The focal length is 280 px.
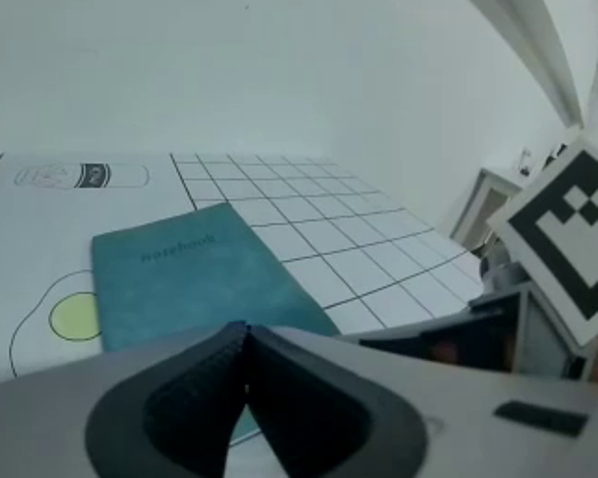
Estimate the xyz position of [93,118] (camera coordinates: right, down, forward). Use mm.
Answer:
(-330, -189, 349)

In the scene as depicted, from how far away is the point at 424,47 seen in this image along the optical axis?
665 millimetres

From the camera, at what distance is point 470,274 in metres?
0.39

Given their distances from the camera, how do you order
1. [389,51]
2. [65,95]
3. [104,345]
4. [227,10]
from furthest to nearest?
[389,51] → [227,10] → [65,95] → [104,345]

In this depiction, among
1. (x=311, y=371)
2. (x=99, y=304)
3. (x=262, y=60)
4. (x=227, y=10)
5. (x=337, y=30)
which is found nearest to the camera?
(x=311, y=371)

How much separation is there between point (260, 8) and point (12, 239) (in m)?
0.52

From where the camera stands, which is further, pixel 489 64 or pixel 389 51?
pixel 489 64

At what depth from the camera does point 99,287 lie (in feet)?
0.62

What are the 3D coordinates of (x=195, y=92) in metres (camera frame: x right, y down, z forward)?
(-0.176, -0.257, 0.423)

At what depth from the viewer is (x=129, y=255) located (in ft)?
0.72

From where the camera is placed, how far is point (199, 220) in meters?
0.27

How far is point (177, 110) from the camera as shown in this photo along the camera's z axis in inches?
16.70

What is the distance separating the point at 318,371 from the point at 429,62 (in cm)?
91.9

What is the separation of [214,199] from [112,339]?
0.803ft

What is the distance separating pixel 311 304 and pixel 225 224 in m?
0.12

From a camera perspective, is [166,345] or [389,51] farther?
[389,51]

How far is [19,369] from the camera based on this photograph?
0.12m

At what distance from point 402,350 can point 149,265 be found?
19.5cm

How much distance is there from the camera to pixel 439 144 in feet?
3.19

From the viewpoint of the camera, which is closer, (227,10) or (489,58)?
(227,10)

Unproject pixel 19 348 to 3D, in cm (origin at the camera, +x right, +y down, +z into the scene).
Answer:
(-18.0, 8.5, 13.0)

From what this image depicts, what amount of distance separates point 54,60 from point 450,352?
549 millimetres

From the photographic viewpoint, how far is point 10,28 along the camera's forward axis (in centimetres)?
19.4
